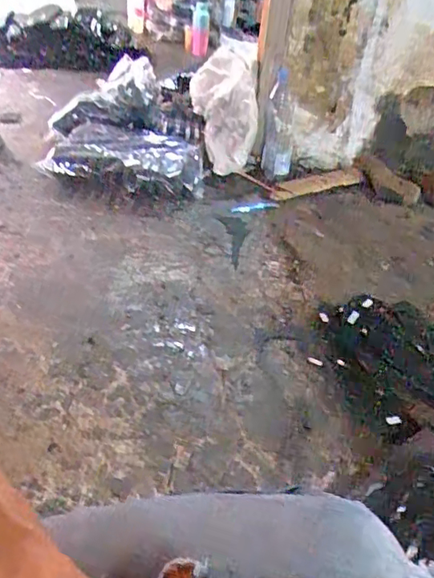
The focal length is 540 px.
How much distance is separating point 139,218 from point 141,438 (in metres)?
0.659

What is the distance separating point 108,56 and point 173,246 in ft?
3.255

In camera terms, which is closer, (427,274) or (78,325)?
(78,325)

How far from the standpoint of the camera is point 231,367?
99.6 centimetres

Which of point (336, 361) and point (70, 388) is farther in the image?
point (336, 361)

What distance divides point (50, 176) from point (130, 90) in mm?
390

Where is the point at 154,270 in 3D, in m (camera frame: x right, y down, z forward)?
(-0.141, -0.041, 1.211)

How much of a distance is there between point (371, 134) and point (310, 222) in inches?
12.94

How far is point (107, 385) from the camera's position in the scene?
94.1cm

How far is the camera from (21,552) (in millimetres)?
291

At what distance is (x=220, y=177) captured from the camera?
149.6 cm

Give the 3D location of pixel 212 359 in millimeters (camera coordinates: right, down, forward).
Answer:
(-9, 132, 1005)

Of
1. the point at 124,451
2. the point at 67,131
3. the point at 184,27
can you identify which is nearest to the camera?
the point at 124,451

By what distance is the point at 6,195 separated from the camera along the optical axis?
4.518 feet

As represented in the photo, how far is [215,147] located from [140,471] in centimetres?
104.4

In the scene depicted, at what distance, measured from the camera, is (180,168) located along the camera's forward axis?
4.767 feet

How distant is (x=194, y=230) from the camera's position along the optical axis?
140.1 centimetres

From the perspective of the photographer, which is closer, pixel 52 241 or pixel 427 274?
pixel 52 241

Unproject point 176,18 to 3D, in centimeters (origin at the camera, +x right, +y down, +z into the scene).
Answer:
(-18.0, -121.4, 241.9)

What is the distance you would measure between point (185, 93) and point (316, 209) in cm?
52.5

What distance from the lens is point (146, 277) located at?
1.192 meters

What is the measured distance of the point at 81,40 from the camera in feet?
6.566

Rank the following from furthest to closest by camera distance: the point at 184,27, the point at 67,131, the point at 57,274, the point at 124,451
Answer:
1. the point at 184,27
2. the point at 67,131
3. the point at 57,274
4. the point at 124,451
